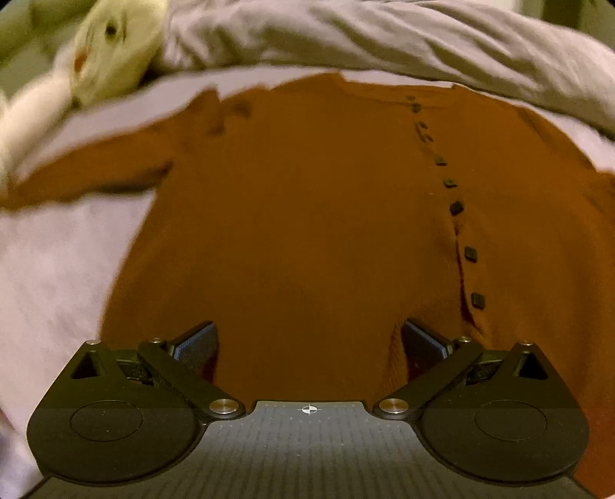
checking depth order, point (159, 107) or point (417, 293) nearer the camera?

Point (417, 293)

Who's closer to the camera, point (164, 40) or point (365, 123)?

Point (365, 123)

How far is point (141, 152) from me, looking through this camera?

27cm

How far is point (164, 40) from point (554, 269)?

68cm

